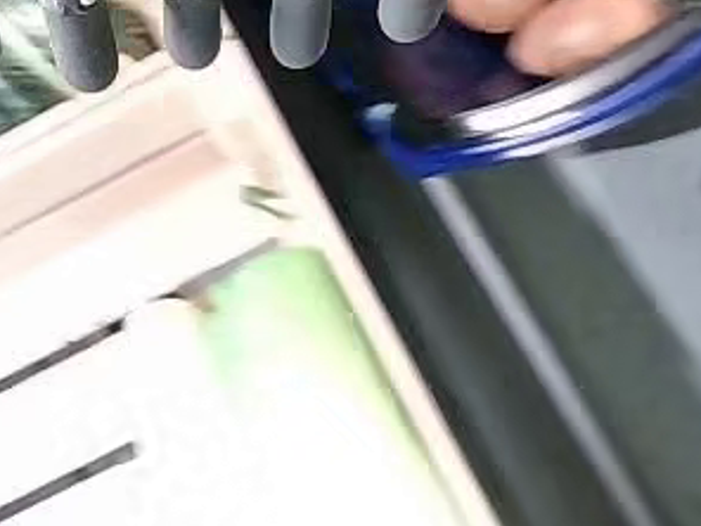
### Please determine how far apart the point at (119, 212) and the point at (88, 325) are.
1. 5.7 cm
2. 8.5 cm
2

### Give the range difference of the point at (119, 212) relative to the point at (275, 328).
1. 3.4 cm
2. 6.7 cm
2

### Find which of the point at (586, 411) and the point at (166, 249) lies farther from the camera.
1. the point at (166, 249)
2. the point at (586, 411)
2

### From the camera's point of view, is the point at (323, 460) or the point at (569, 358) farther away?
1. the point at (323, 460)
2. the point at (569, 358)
2

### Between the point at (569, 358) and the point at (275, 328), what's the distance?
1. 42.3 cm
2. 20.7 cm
1

